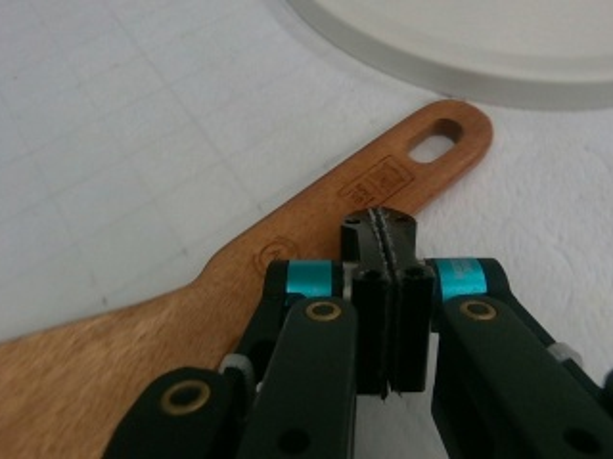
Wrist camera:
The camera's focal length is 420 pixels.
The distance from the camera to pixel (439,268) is 7.5 centimeters.
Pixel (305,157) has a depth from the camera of 12.5 centimeters.
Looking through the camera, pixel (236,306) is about 8.9 centimeters away.
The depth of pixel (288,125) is 13.2 centimeters.
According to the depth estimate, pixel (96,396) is 8.6 centimeters from the camera.
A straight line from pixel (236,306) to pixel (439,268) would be 4.2 centimeters long.
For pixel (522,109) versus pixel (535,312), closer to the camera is pixel (535,312).
